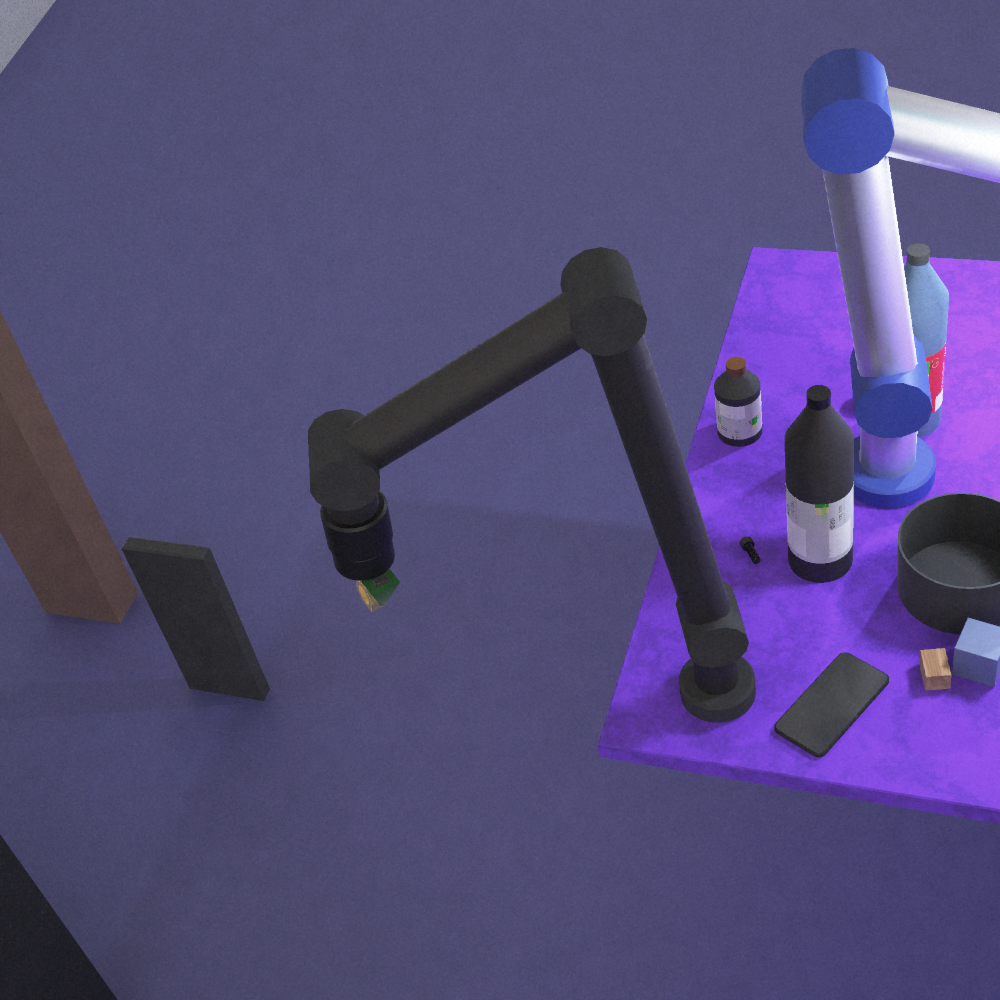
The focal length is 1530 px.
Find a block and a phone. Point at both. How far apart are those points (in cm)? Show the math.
Block: pixel (978, 652), depth ≈ 191.7 cm
Phone: pixel (831, 704), depth ≈ 195.2 cm
Offset across the image ≈ 18.9 cm
Depth offset = 195.2 − 191.7 = 3.5 cm
Straight-line distance = √(offset across the image² + depth offset²) = √(18.9² + 3.5²) = 19.2 cm
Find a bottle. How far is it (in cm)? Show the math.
Location: (819, 490)
Opposite edges: (786, 484), (853, 484)
Size in the image = 853 − 786 = 67 px
True size ≈ 8.5 cm
Depth = focal length × true size / size in the image = 1530 × 8.5 / 67 = 194.1 cm
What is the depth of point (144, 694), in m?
3.36
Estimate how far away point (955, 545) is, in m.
2.11
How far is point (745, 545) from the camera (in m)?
2.16
